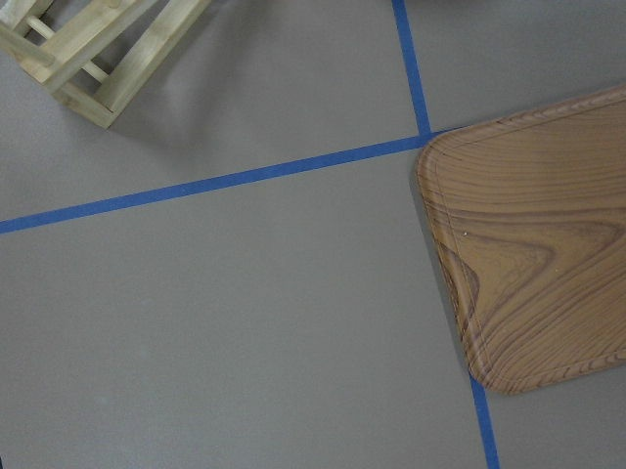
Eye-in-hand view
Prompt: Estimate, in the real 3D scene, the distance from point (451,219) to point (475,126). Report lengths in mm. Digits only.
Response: 77

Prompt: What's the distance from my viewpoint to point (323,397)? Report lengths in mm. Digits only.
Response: 373

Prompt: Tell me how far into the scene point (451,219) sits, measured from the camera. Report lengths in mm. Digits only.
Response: 361

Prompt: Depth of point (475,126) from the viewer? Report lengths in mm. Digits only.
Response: 363

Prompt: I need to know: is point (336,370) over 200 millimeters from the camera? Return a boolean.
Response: True

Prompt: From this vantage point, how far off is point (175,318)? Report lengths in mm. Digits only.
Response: 374

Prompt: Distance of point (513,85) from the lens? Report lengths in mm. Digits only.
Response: 373

